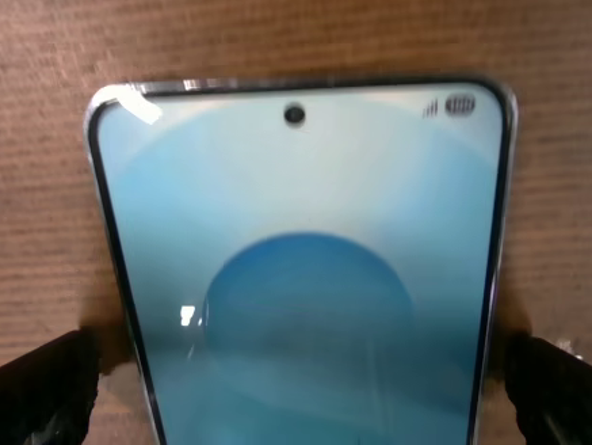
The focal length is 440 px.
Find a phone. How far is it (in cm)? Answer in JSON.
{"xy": [302, 196], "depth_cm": 8.2}
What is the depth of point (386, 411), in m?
0.100
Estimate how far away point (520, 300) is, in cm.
9.3
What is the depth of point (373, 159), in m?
0.080
